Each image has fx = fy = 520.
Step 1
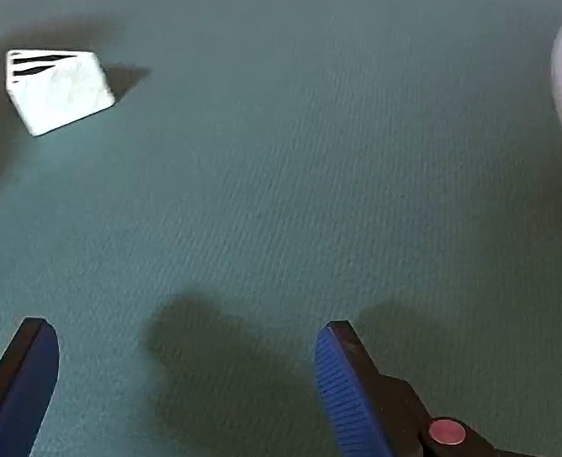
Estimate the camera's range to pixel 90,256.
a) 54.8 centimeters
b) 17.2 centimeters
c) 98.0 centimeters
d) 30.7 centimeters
b)
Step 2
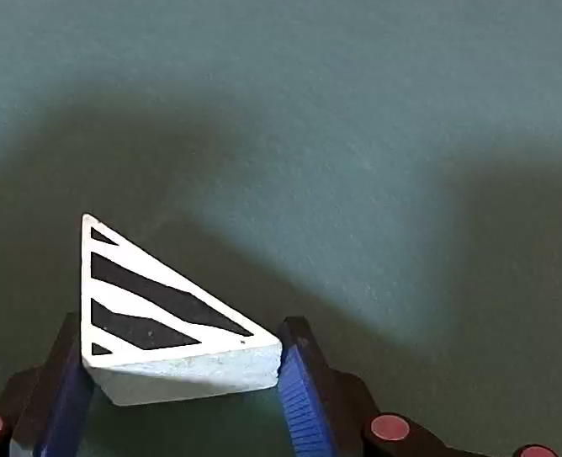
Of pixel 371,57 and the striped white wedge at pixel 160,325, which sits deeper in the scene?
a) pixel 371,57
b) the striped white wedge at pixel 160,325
a)
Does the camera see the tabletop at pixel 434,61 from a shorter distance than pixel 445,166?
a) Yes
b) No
b)
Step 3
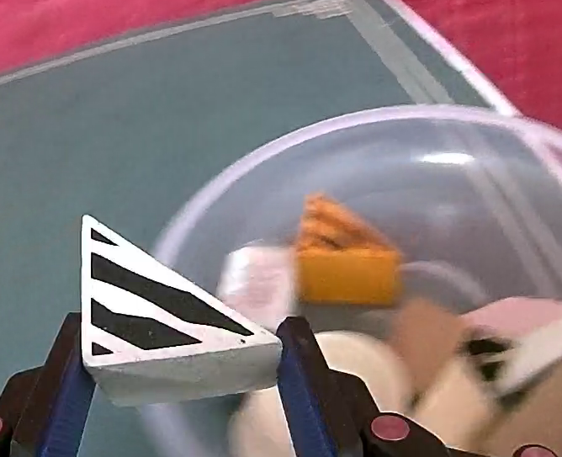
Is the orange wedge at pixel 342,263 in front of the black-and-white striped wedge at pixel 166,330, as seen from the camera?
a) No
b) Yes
a)
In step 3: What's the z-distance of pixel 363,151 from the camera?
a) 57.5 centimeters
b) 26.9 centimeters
b)
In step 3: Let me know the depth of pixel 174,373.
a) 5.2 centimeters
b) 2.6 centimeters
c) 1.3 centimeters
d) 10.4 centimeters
d)
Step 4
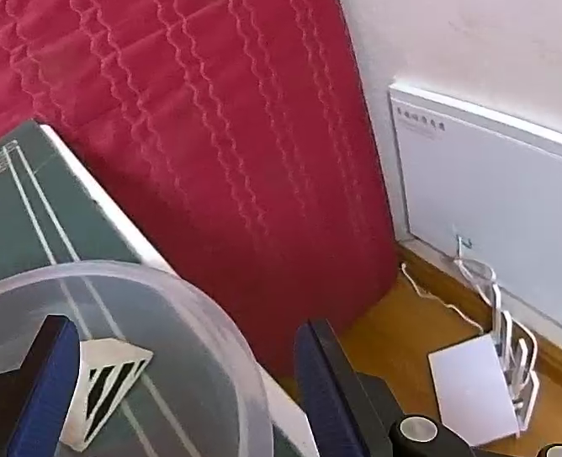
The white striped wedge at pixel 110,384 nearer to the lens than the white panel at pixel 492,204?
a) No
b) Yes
b)
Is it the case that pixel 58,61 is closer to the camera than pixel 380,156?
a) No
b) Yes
b)
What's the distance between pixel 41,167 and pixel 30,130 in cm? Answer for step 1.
2.5 centimeters
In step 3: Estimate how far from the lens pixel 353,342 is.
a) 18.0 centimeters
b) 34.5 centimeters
a)
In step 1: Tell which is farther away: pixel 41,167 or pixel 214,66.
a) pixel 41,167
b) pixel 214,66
b)
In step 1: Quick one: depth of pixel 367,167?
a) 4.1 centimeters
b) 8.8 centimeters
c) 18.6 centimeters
c)
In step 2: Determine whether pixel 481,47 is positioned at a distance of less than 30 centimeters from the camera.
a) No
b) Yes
b)
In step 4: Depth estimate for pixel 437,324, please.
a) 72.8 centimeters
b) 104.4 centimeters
b)
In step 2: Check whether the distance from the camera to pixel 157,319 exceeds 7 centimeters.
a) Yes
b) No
a)
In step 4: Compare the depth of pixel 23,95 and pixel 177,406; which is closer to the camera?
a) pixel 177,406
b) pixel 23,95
a)
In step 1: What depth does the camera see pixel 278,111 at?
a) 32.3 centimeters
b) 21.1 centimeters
b)
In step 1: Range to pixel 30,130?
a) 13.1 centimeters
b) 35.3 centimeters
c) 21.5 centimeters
c)
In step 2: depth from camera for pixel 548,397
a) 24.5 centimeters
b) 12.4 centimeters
b)
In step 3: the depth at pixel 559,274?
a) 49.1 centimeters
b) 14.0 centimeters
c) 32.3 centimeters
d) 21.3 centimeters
d)
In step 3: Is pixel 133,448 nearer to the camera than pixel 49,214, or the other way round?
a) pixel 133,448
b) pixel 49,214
a)
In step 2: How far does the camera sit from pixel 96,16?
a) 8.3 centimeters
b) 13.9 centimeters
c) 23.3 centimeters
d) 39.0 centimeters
c)
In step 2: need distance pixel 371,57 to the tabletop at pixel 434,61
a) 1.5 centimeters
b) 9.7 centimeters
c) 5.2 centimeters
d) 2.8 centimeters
d)
